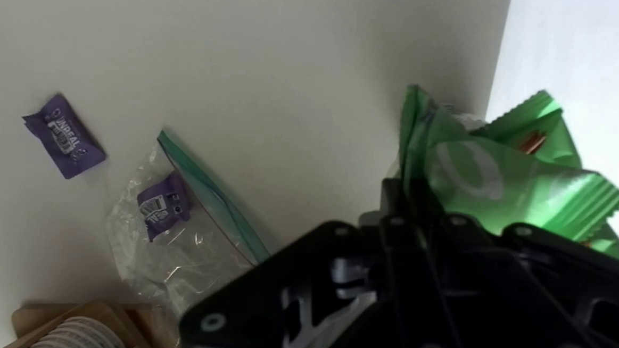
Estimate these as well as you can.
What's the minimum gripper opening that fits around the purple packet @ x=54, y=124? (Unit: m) 0.040 metres
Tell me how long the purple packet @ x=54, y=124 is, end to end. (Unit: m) 0.071 metres
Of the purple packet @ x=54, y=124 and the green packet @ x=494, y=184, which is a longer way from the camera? The purple packet
